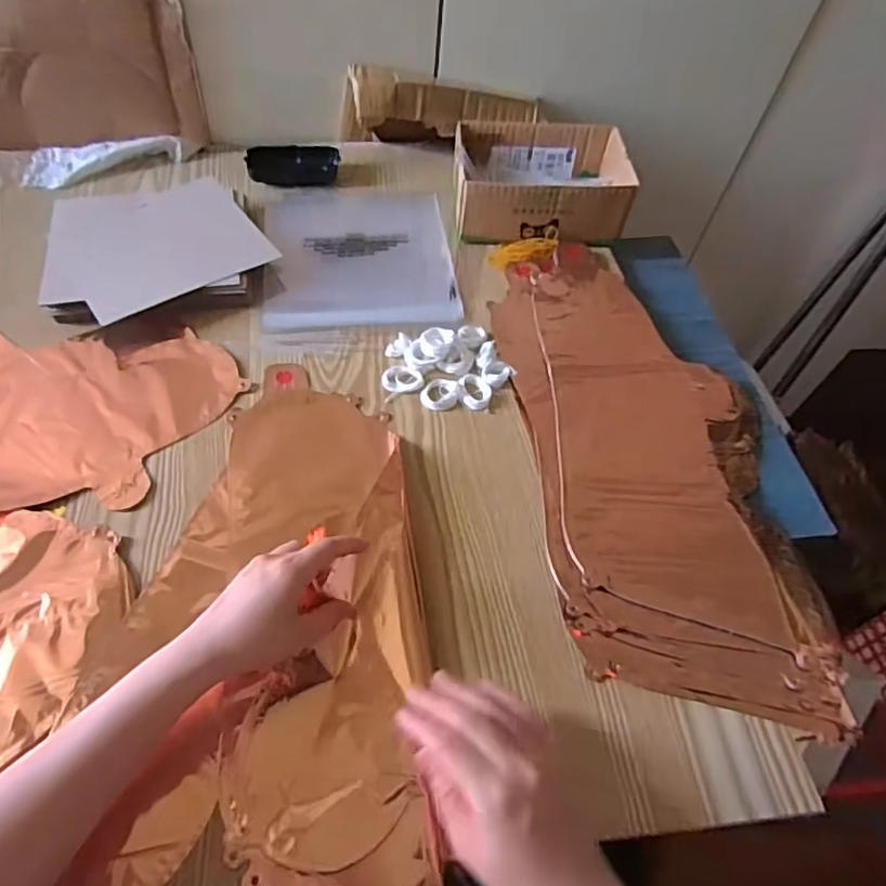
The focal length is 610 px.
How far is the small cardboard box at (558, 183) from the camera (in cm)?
68.0
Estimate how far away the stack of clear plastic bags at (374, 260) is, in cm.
67.1
